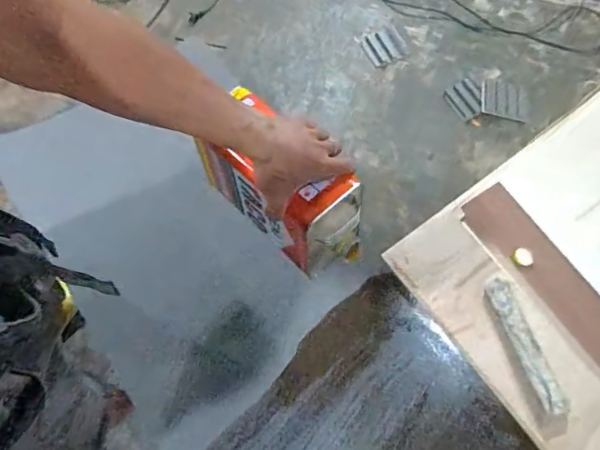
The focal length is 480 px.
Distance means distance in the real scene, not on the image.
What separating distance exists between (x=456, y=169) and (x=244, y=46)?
2.915ft

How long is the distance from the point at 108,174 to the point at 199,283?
1.013 feet

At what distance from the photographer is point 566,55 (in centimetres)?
168.5

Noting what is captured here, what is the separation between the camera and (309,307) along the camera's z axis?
3.086 feet

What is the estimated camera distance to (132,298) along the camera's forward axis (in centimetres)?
92.2

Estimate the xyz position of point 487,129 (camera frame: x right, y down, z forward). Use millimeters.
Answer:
(628, -320, 1585)

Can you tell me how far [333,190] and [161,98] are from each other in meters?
0.267

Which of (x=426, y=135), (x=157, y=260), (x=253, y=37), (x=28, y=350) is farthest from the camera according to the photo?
(x=253, y=37)

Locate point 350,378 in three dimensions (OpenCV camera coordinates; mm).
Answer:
(93, 284, 884)

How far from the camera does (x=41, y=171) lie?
1009 millimetres

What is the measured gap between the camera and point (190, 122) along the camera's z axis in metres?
0.436

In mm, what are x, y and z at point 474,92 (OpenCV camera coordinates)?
(594, -452, 1620)

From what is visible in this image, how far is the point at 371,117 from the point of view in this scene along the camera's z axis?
165.0 centimetres

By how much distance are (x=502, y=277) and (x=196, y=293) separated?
625 millimetres

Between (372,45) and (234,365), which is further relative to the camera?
(372,45)

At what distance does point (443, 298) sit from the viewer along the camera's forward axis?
3.250 ft

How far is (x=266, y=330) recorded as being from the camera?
0.931m

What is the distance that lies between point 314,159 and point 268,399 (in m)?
0.504

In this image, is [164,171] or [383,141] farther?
[383,141]

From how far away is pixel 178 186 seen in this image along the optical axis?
1.019 metres

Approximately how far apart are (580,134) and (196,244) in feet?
3.808

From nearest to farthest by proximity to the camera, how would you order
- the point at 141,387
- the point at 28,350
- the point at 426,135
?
the point at 28,350, the point at 141,387, the point at 426,135

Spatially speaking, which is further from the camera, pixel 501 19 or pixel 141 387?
pixel 501 19
